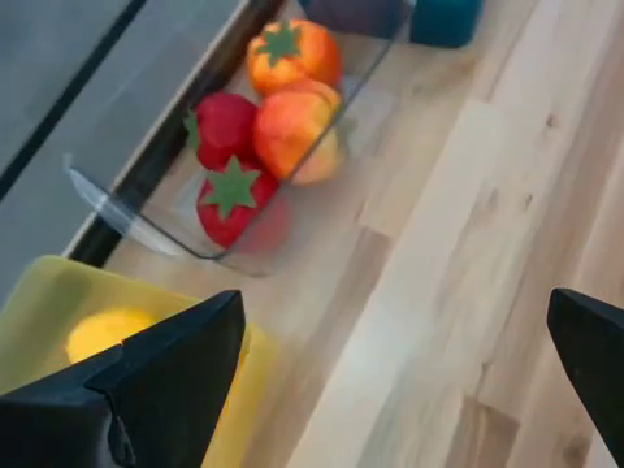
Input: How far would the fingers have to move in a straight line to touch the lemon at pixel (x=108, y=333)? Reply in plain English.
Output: The straight-line distance between the gripper tips and the lemon at pixel (x=108, y=333) is 10.7 inches.
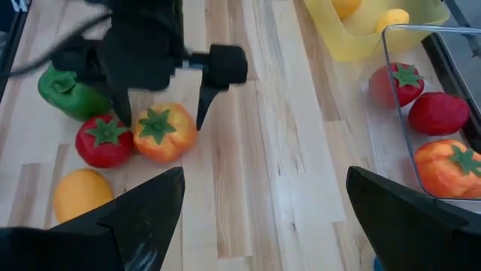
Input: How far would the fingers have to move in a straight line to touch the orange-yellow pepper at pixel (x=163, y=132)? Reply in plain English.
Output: The straight-line distance between the gripper tips and the orange-yellow pepper at pixel (x=163, y=132) is 8.6 inches.
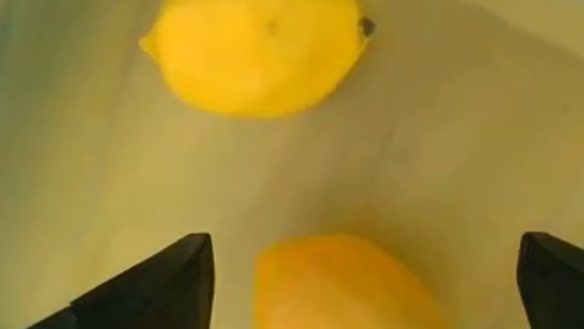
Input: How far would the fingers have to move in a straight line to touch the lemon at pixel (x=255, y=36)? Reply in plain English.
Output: The straight-line distance between the gripper tips and the lemon at pixel (x=255, y=36) is 3.1 inches.
